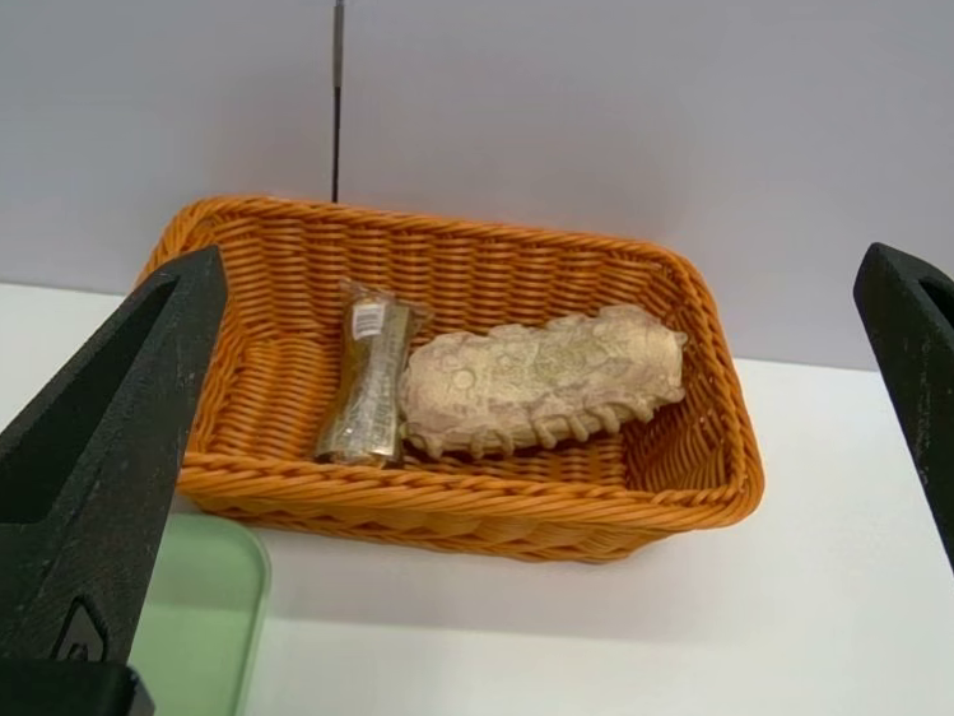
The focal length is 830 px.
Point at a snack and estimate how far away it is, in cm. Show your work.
Pixel: (525, 386)
Opposite edges: (403, 406), (682, 359)
Span in pixels = √((682 - 403)² + (406 - 359)²) = 283 px
Physical span ≈ 14.3 cm
Depth = focal length · physical span / span in pixels = 830 · 14.3 / 283 = 41.9 cm
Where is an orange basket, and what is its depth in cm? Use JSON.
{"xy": [576, 501], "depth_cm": 33.6}
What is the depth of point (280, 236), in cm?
47.3
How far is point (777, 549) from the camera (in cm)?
44.4
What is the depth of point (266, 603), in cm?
37.2
